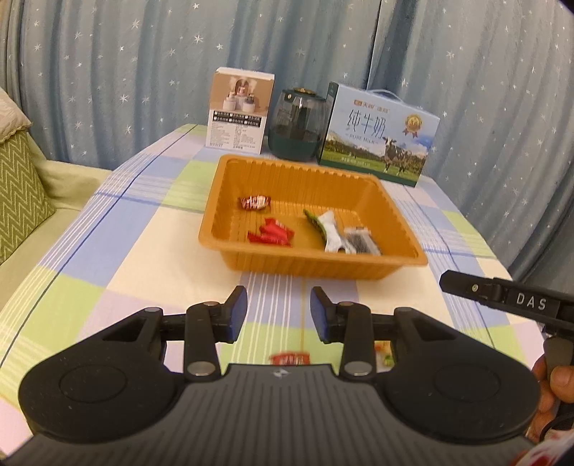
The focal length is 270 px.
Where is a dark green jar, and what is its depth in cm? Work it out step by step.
Position in the image: (297, 123)
Opposite edges: (271, 118), (324, 131)
Apparent size = sqrt((324 - 271)^2 + (131 - 118)^2) = 55 px
True size ≈ 12.6 cm
Distance = focal length * true size / apparent size = 270 * 12.6 / 55 = 61.9 cm
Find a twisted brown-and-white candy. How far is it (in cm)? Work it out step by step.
Position in the image: (254, 202)
Opposite edges: (240, 202), (270, 202)
Apparent size = 270 - 240 = 30 px
True size ≈ 4.6 cm
Distance = focal length * true size / apparent size = 270 * 4.6 / 30 = 41.4 cm
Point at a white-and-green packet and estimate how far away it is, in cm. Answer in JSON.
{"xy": [328, 229], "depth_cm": 38.0}
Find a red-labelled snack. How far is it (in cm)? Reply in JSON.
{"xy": [290, 358], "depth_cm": 22.5}
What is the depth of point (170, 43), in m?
0.638
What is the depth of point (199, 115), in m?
0.784
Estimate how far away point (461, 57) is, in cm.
58.3
